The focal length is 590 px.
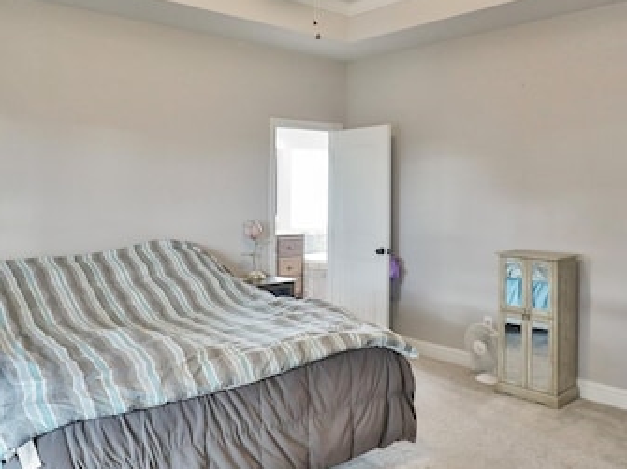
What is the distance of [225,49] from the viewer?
186 inches

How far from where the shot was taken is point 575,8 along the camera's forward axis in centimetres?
395

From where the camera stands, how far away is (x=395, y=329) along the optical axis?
544 centimetres

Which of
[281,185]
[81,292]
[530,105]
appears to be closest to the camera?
[81,292]

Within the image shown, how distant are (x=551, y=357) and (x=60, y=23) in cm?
395

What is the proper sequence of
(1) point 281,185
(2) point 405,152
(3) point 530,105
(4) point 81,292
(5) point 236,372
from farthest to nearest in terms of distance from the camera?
(1) point 281,185, (2) point 405,152, (3) point 530,105, (4) point 81,292, (5) point 236,372

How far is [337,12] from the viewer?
476cm

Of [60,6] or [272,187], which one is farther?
[272,187]

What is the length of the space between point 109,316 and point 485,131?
3.08 m

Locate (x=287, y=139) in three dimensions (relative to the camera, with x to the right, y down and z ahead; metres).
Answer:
(-0.34, -1.23, 7.41)

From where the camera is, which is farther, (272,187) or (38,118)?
(272,187)

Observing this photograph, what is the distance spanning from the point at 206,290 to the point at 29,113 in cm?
165

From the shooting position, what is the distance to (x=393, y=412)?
10.4 feet

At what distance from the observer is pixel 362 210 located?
17.5 feet

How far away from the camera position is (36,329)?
3227 mm

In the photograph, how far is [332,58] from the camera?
18.0 feet

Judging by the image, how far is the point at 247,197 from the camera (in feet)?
16.3

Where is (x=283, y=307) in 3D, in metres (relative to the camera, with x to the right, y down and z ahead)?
(-0.19, 0.43, 3.66)

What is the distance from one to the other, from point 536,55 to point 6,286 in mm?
3898

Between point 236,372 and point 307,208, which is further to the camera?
point 307,208

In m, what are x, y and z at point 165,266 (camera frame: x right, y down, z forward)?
(-1.04, 0.21, 4.16)

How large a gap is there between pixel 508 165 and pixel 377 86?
1.51 metres

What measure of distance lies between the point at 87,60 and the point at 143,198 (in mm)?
1064
